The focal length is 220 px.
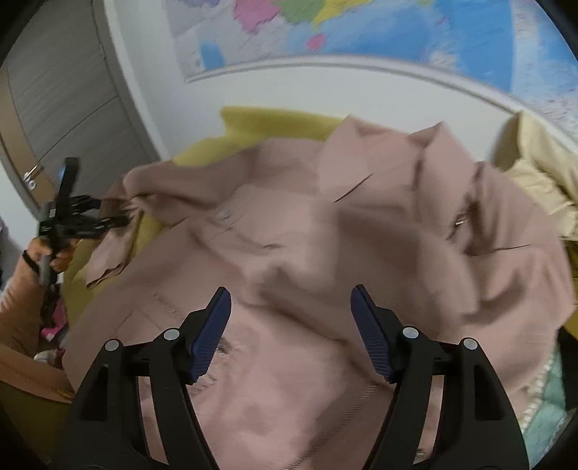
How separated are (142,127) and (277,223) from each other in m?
1.206

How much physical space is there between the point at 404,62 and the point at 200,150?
18.50 inches

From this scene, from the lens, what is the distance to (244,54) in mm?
347

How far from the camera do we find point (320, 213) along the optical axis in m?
0.267

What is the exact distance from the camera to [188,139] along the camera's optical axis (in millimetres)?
805

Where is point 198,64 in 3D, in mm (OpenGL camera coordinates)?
(-255, 466, -442)

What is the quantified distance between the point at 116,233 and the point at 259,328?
0.285m

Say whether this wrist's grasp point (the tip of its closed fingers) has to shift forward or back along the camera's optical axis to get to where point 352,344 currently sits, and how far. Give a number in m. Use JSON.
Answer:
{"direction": "forward", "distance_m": 0.046}

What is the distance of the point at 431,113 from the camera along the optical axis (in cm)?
21.4

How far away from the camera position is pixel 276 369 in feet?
0.568

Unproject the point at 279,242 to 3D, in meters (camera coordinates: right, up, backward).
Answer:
(-0.013, -0.010, -0.246)

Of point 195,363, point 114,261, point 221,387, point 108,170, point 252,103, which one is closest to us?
point 195,363

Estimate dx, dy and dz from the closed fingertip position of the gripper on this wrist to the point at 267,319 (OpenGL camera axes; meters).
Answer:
(-0.023, -0.045, -0.073)

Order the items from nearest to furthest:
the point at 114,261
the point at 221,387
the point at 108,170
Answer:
the point at 221,387, the point at 114,261, the point at 108,170

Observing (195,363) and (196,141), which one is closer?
(195,363)

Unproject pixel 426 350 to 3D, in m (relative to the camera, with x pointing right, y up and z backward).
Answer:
(0.048, -0.041, -0.060)

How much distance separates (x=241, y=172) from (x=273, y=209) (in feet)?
0.350

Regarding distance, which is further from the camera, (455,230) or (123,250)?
(123,250)

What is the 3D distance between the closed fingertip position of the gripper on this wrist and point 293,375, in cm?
9.6

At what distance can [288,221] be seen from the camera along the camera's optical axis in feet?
0.864

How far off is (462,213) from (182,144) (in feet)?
3.382

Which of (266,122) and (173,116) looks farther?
(173,116)

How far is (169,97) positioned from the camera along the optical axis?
658 mm

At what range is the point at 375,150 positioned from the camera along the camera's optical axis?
316 mm

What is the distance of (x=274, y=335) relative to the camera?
19.2cm

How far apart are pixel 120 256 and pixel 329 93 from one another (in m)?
0.428

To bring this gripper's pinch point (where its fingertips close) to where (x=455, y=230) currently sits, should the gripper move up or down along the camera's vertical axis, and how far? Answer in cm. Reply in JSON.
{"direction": "up", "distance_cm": 4.0}
